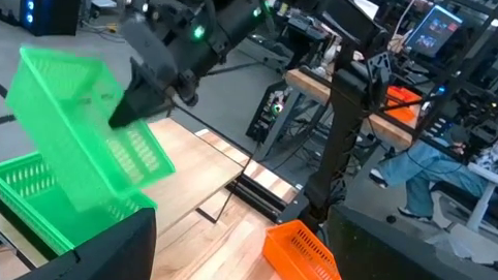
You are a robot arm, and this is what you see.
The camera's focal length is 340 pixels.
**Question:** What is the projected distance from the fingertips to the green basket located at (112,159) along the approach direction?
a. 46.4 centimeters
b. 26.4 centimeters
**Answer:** b.

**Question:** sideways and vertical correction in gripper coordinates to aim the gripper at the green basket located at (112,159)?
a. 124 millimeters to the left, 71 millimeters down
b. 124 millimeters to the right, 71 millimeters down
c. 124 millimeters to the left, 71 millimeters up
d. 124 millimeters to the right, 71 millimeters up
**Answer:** a.

